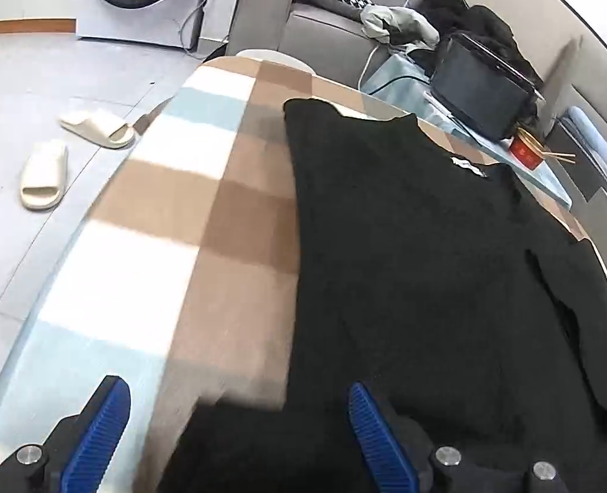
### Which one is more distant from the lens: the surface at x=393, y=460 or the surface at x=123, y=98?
The surface at x=123, y=98

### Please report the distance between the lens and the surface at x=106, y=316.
0.13 meters

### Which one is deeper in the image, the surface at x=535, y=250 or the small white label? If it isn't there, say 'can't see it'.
The small white label

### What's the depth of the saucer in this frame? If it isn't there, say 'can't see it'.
can't see it

